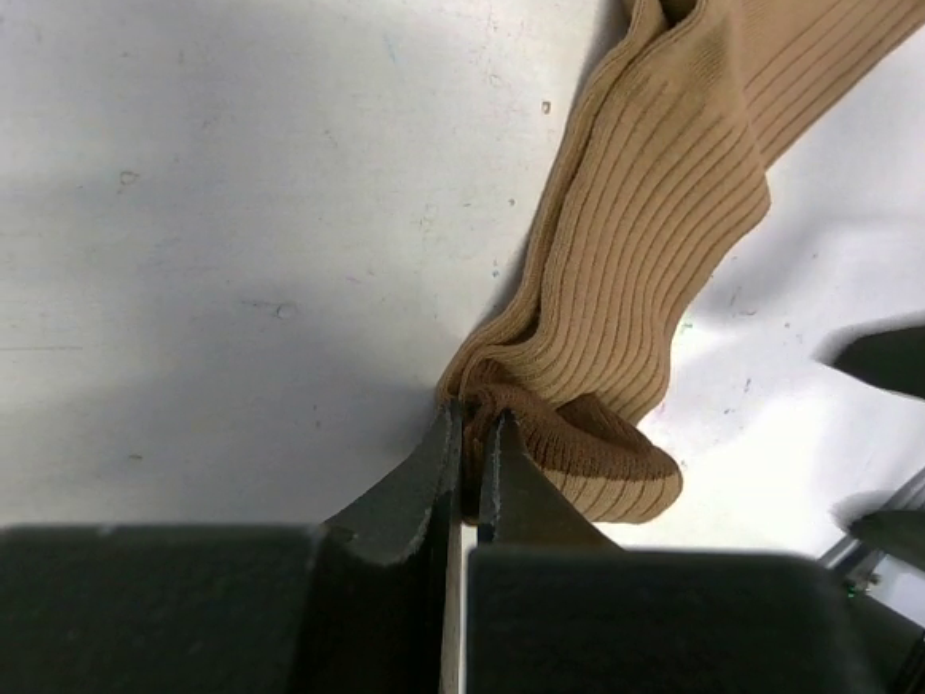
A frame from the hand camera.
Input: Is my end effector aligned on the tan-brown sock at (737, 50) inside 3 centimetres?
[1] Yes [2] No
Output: [2]
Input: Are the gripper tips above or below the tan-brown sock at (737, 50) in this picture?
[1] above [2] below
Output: [2]
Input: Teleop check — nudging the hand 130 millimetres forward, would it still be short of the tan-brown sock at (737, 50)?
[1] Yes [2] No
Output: [2]
